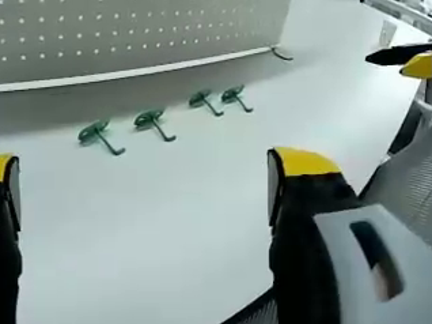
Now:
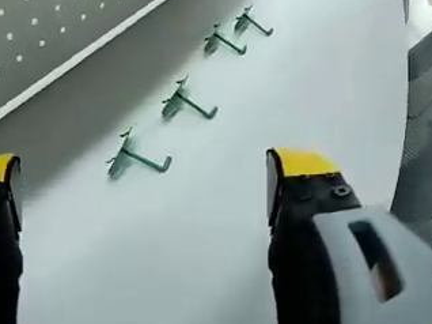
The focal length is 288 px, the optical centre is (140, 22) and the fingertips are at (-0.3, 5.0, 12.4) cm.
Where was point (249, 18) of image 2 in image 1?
[237, 96]
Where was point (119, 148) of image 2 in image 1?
[93, 131]
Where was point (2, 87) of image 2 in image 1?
[24, 69]
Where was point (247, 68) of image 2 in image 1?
[217, 125]
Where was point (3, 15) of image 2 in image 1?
[42, 22]
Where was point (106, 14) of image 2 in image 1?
[114, 57]
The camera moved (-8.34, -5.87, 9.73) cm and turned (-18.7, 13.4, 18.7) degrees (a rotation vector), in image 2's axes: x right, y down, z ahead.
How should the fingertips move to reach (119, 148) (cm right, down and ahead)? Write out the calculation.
In image 1: (93, 131)
Lens distortion: noticeable, but triangulation still works here
Without the rotation = (93, 131) rotated by (18.7, -13.4, -18.7) degrees = (50, 56)
Disparity in y = 56 − 148 = -92 px
Pixels from centre = 56 − 22 = 34 px
Depth = (focal length × move down − pixels from centre × move ahead) / disparity = (288 × (-5.87) − 34 × 9.73) / (-92) = (-1690.56 − 330.82) / (-92) = -2021.38 / (-92) = 22.0 cm
Right of the camera ≈ -1.8 cm
Down from the camera ≈ 10.3 cm
Offset = (right, down, depth) − fingertips = (-1.8, 10.3, 22.0) − (-0.3, 5.0, 12.4) = (-1.5, 5.3, 9.6) cm
Would closing now pinch that exact spot? no
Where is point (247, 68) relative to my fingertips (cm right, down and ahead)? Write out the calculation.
In image 1: (217, 125)
Lens distortion: noticeable, but triangulation still works here
Without the rotation = (217, 125) rotated by (18.7, -13.4, -18.7) degrees = (158, 9)
Disparity in x = 158 − 247 = -89 px
Pixels from centre = 158 − 140 = 18 px
Depth = (focal length × move right − pixels from centre × move ahead) / disparity = (288 × (-8.34) − 18 × 9.73) / (-89) = (-2401.92 − 175.14) / (-89) = -2577.06 / (-89) = 29.0 cm
Right of the camera ≈ 11.4 cm
Down from the camera ≈ 4.9 cm
Offset = (right, down, depth) − fingertips = (11.4, 4.9, 29.0) − (-0.3, 5.0, 12.4) = (11.7, -0.1, 16.6) cm
Would closing now pinch that exact spot? no
